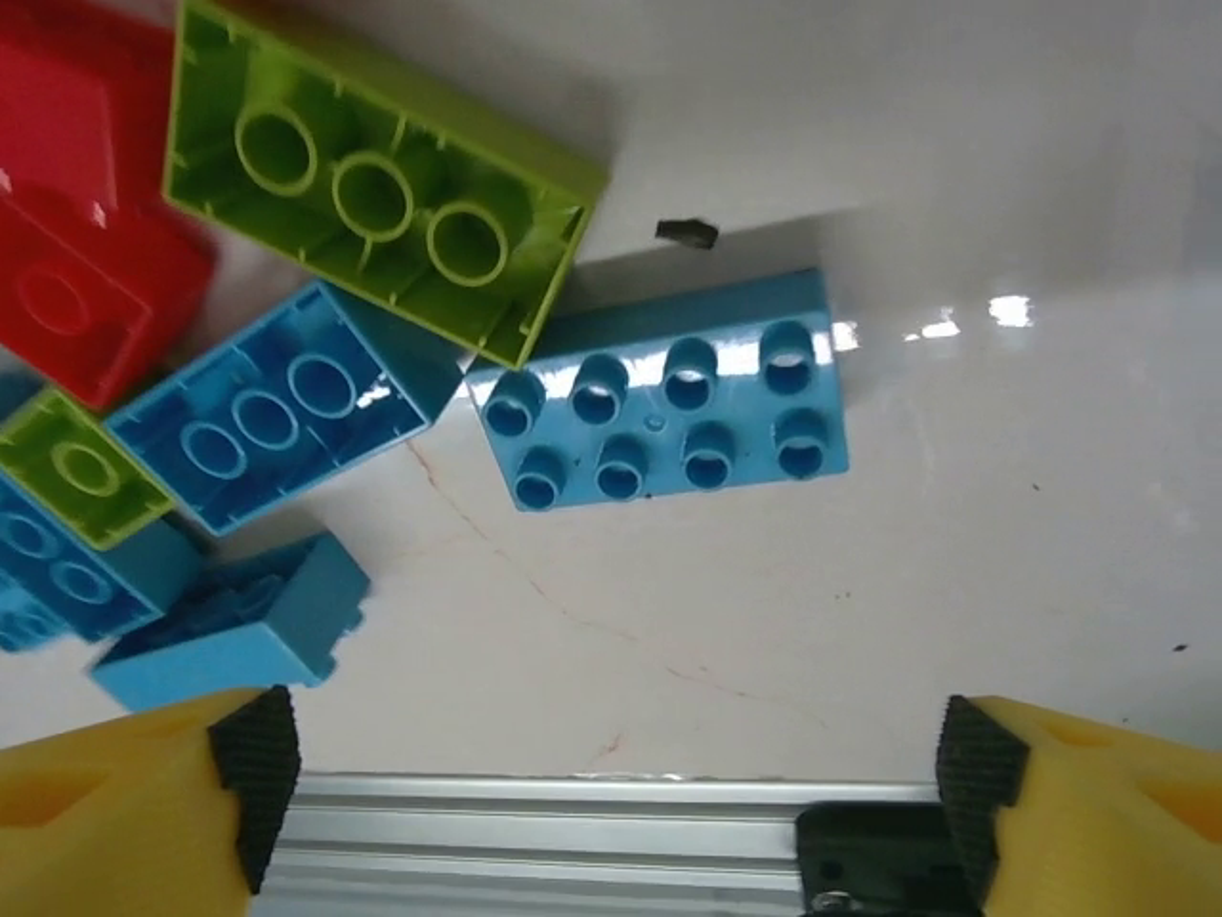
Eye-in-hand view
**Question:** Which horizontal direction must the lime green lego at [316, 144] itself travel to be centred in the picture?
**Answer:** right

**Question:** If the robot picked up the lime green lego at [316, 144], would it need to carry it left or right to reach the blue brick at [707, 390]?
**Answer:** right

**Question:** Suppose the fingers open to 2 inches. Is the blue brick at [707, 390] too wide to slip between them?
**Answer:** no

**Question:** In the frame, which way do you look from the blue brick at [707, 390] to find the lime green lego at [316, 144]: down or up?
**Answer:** up

